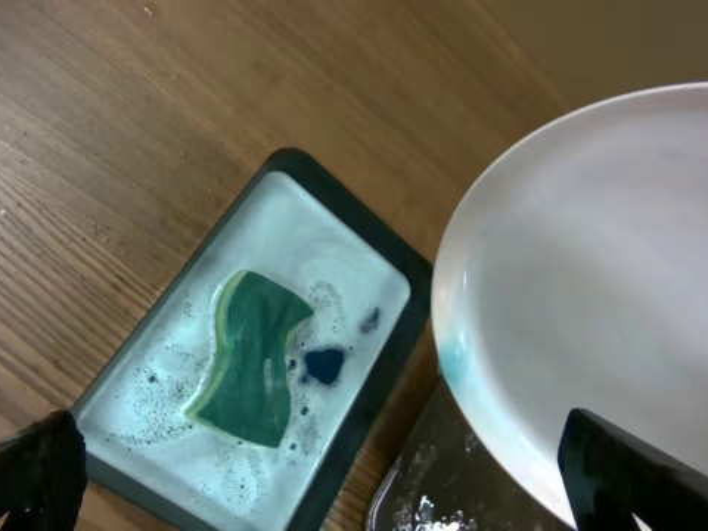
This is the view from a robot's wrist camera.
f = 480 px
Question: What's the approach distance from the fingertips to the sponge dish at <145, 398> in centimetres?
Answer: 18.5 cm

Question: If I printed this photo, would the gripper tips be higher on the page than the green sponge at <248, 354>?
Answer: No

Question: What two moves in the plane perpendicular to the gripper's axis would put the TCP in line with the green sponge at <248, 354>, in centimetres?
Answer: Left by 5.5 cm and down by 14.6 cm

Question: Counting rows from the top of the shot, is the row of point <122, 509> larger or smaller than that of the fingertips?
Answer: Larger

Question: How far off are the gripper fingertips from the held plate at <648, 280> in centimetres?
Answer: 16.3 cm

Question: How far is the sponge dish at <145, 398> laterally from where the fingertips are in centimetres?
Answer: Left by 12.2 cm

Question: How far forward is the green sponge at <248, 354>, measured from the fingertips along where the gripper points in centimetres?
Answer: 22.4 cm

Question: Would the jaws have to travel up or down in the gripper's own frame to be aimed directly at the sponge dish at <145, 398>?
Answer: Down

